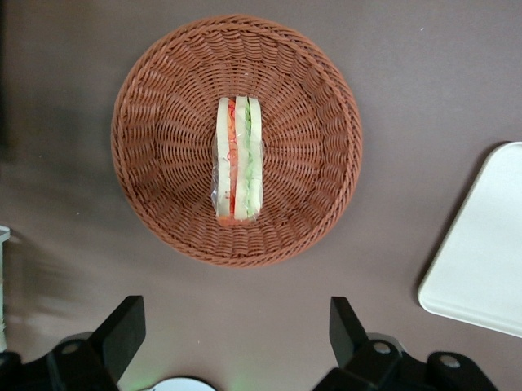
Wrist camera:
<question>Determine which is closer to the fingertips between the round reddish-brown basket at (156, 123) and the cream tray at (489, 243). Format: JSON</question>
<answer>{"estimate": "round reddish-brown basket"}</answer>
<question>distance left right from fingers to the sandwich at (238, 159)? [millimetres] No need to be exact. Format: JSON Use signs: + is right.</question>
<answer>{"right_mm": -13}</answer>
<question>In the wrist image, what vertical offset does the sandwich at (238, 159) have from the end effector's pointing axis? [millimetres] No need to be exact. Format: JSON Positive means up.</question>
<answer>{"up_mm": 66}</answer>
